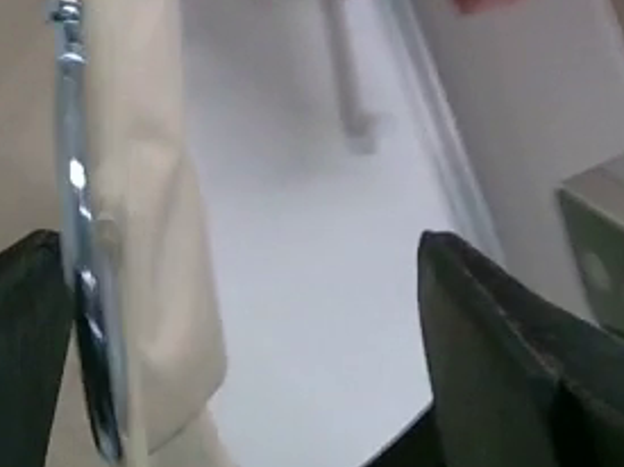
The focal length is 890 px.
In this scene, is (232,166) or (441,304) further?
(232,166)

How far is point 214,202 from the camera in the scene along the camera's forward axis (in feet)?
2.044

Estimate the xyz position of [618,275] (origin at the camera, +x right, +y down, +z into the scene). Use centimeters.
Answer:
(6.7, 0.9, 19.9)

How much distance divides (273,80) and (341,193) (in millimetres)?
103

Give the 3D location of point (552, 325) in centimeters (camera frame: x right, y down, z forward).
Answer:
(2.7, 1.0, 10.1)

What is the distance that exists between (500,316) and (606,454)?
41 millimetres

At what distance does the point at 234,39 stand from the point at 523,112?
0.905 ft

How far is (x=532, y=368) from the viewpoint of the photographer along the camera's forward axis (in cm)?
8.8

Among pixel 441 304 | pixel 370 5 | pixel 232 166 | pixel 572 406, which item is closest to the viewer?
pixel 572 406

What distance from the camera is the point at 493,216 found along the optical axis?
819 mm

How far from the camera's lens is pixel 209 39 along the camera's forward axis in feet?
2.188

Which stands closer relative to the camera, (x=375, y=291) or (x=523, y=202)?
(x=375, y=291)

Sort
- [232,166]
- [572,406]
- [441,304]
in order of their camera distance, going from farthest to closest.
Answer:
[232,166] > [441,304] > [572,406]

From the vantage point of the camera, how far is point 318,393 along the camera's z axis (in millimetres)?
627

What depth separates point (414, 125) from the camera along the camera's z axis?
76.9 centimetres

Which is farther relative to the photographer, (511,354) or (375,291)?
(375,291)

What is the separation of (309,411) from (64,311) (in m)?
0.498

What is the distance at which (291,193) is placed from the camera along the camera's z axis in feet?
2.183

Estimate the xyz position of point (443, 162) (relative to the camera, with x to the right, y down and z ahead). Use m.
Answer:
(0.115, -0.064, 0.781)

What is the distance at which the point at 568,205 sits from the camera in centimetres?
21.0

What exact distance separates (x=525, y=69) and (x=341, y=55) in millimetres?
173

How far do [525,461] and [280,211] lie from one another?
1.899 feet

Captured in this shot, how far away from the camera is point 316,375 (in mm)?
630
